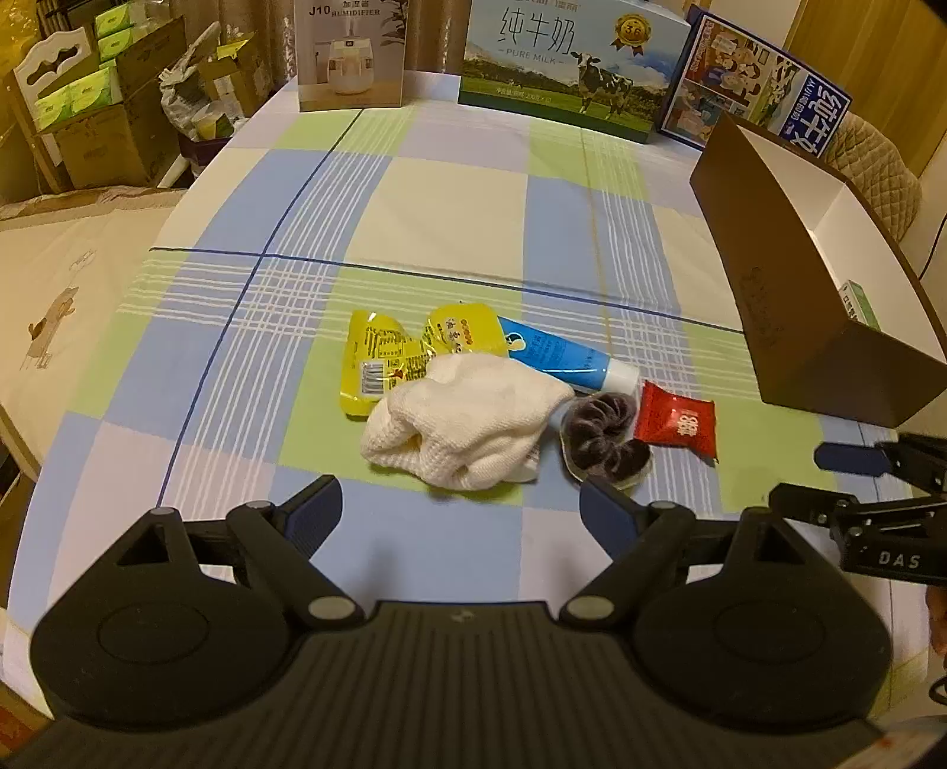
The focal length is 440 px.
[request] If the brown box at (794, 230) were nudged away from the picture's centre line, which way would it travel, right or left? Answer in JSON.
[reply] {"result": "right"}
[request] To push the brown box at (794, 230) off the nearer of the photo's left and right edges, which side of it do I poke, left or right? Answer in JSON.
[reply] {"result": "left"}
